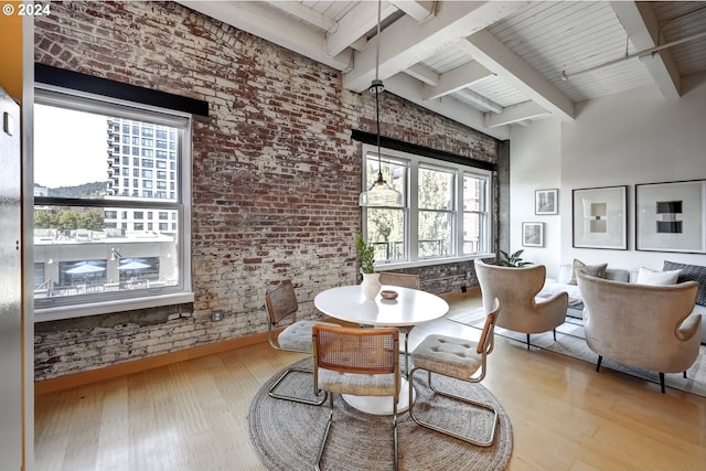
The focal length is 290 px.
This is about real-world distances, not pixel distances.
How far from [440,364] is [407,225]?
3230mm

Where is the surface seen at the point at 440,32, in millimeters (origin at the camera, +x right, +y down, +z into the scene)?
(868, -2008, 2914)

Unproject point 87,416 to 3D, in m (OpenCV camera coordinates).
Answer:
(-1.92, 1.31, 2.14)

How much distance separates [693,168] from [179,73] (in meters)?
6.90

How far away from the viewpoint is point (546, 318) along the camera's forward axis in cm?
323

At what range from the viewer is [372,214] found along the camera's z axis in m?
4.64

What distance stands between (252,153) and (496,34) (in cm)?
325

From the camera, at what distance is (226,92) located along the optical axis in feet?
10.5

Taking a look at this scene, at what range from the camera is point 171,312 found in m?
2.94

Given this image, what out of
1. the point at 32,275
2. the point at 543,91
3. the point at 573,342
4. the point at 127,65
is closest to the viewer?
the point at 32,275

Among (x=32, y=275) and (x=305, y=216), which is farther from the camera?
(x=305, y=216)

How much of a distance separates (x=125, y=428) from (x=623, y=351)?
3983mm

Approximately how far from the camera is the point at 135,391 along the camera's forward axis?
2.46 meters

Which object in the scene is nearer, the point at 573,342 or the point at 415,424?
the point at 415,424

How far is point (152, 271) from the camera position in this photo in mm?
2963

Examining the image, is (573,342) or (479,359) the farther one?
(573,342)

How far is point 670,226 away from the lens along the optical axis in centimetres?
450

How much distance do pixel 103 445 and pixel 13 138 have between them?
6.28 ft

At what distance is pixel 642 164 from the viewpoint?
4.75 metres

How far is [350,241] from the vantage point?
428 centimetres

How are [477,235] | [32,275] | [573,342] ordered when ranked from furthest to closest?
1. [477,235]
2. [573,342]
3. [32,275]

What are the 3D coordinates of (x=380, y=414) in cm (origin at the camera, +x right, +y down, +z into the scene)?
(20, 132, 218)

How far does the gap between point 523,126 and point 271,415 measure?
6.86 m
